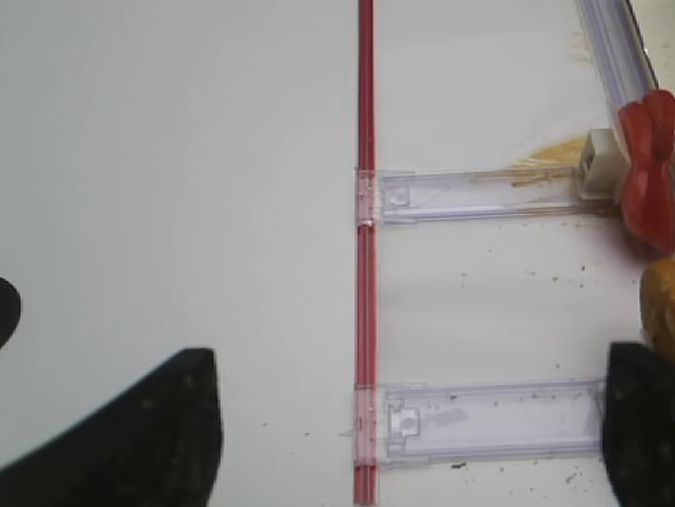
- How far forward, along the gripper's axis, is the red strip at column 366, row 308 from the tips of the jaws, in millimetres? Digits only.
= 225
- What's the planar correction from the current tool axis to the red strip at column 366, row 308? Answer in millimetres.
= 22 to the left, 101 down
